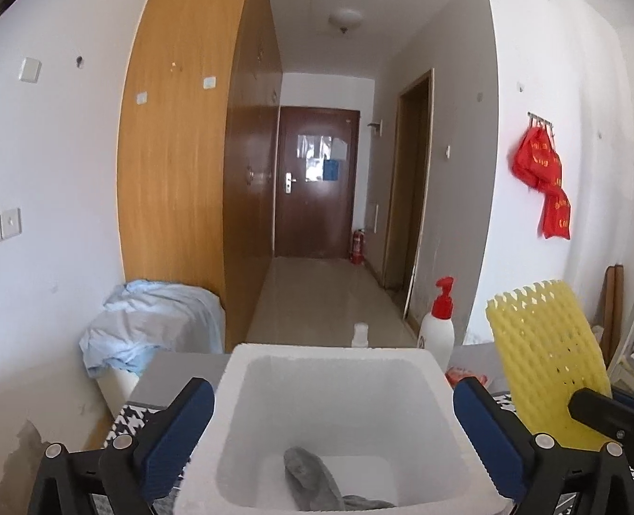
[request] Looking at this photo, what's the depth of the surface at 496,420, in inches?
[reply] 3 inches
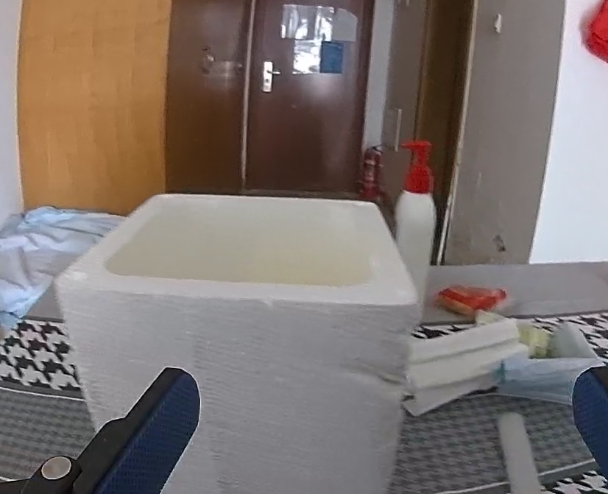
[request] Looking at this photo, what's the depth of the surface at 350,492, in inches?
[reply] 10 inches
